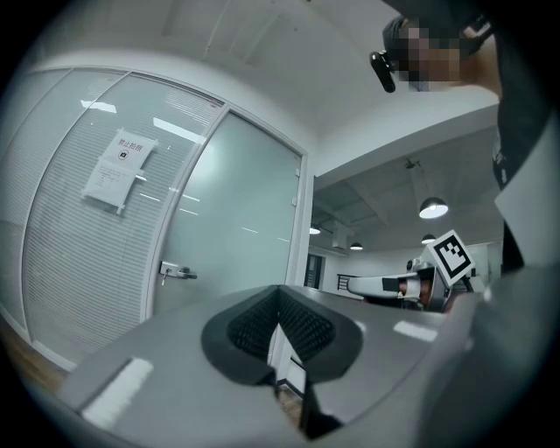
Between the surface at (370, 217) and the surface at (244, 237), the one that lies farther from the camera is the surface at (370, 217).
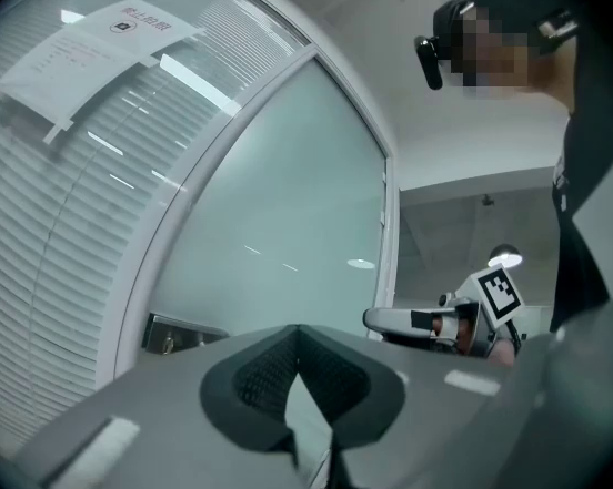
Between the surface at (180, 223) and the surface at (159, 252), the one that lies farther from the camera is the surface at (180, 223).
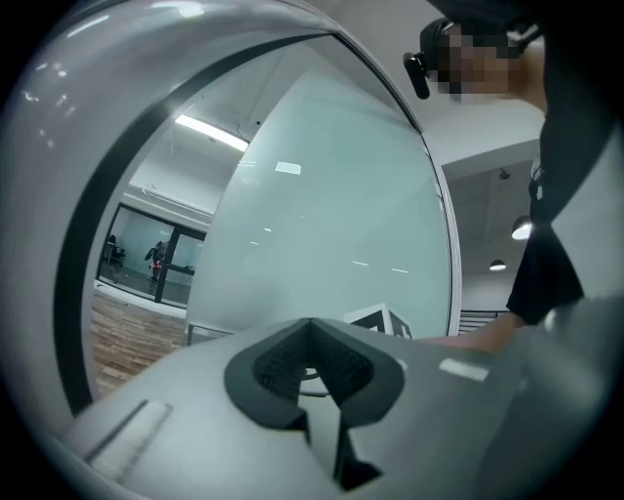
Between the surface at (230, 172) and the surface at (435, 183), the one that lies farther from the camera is the surface at (230, 172).
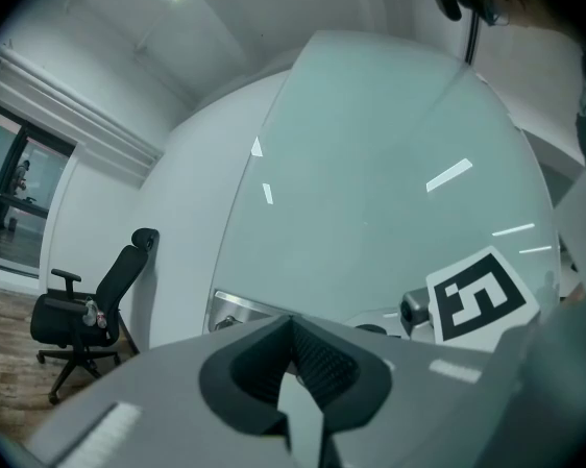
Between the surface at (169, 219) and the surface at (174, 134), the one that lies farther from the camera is the surface at (174, 134).
